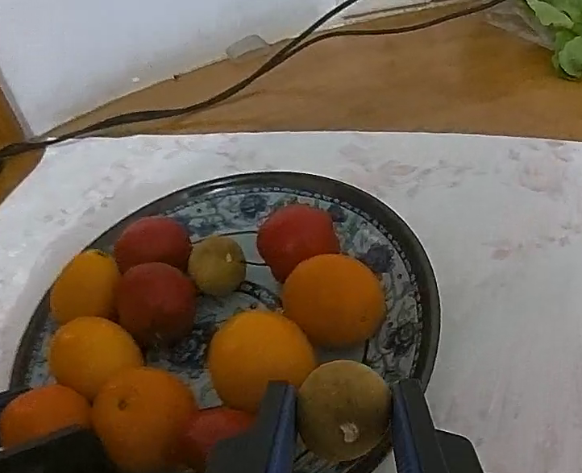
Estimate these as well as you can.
<question>Find the depth of point [554, 101].</question>
<answer>10.7 inches.</answer>
<question>Find the depth of the brown fruit @ [343, 409].</question>
<answer>4.2 inches.</answer>
<question>Find the depth of point [207, 328].</question>
<answer>7.6 inches.</answer>
<question>Find the depth of point [41, 175].</question>
<answer>14.3 inches.</answer>
<question>Find the depth of point [374, 398].</question>
<answer>4.3 inches.</answer>
<question>Find the depth of point [73, 238].</question>
<answer>10.9 inches.</answer>
<question>Along the viewing direction, how far away is point [393, 180]?</question>
<answer>9.5 inches.</answer>
<question>What is the depth value of point [106, 205]?</question>
<answer>11.6 inches.</answer>
